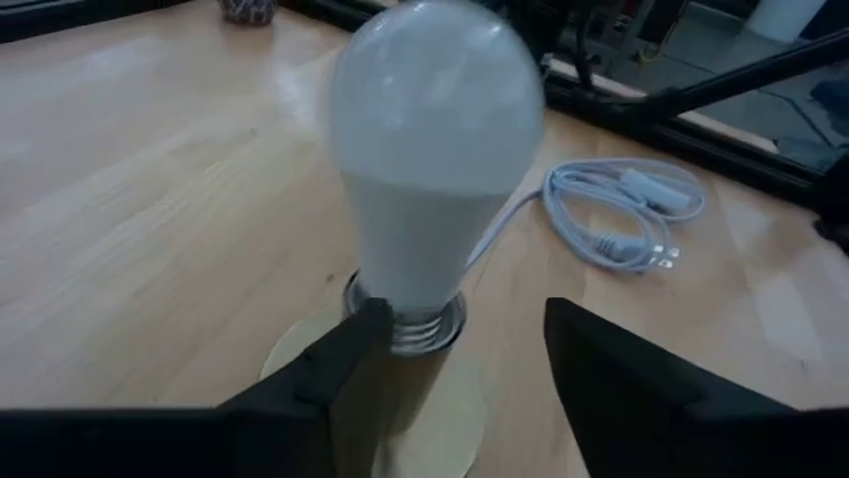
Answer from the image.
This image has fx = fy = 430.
The vertical direction in the picture that takes the socket disc seen at (431, 452) to the white lightbulb seen at (438, 90) is up.
toward the white lightbulb seen at (438, 90), the camera-relative depth direction for the socket disc seen at (431, 452): closer
